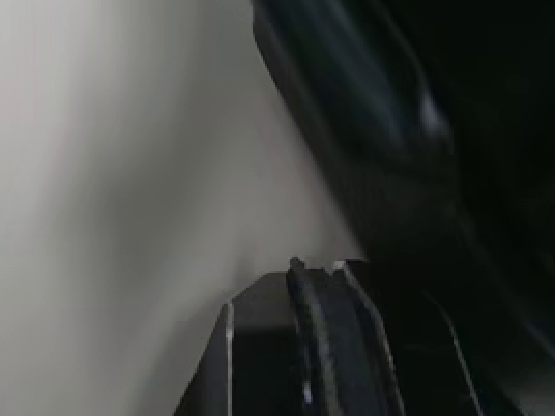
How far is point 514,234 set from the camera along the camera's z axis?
0.220 ft

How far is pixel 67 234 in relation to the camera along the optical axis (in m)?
0.101

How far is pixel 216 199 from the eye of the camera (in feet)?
0.346

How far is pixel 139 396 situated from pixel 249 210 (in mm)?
28

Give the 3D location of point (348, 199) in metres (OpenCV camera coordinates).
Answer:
(0.008, -0.001, 0.088)

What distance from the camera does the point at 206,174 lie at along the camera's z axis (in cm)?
10.7

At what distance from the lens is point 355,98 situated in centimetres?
7.3

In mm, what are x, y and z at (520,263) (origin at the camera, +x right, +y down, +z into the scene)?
(20, 5, 68)

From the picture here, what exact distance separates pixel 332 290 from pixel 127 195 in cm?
3.7

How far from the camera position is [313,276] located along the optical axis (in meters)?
0.085

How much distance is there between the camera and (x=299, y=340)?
70 millimetres

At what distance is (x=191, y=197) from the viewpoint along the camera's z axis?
0.345 ft

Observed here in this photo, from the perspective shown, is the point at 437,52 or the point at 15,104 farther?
the point at 15,104

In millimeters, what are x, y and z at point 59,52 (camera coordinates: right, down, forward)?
(-31, -22, 114)

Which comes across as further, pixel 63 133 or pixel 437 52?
pixel 63 133

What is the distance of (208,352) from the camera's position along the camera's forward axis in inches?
3.02

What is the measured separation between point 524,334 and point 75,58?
0.241 feet

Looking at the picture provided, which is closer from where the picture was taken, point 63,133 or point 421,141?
point 421,141

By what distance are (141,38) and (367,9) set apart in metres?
0.053

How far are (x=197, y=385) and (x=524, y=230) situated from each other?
0.032 meters
